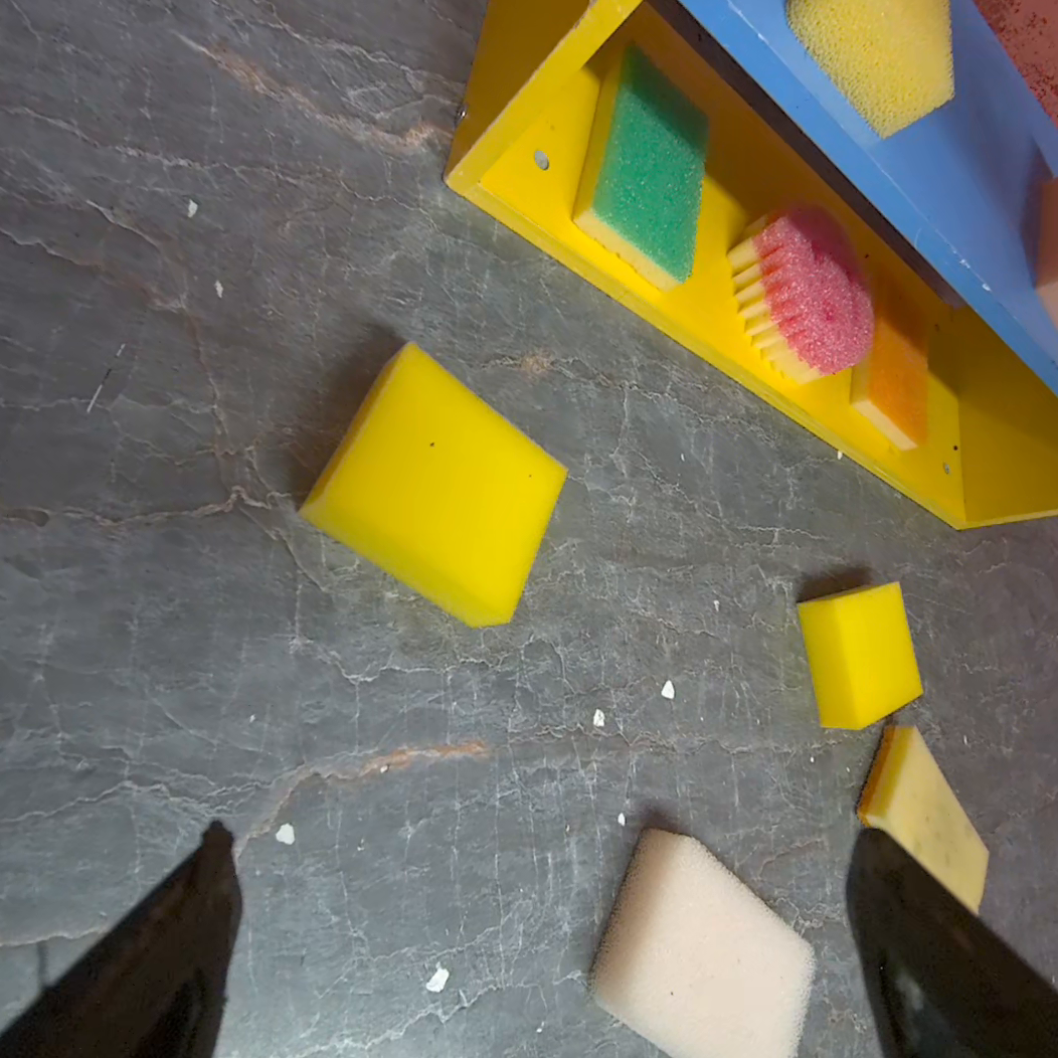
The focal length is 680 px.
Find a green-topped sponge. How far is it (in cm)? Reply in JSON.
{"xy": [642, 184], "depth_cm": 36.3}
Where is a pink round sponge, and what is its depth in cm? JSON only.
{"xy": [796, 265], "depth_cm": 40.7}
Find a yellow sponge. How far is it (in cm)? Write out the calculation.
Location: (433, 495)
Edge pixels: (350, 425), (538, 547)
Size in pixels = sqrt((538 - 350)^2 + (547 - 425)^2) = 224 px
True size: about 8.6 cm
Distance from the camera = focal length * true size / size in pixels = 680 * 8.6 / 224 = 26.1 cm
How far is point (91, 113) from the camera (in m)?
0.24
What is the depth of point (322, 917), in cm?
23.1
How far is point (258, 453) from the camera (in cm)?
24.9
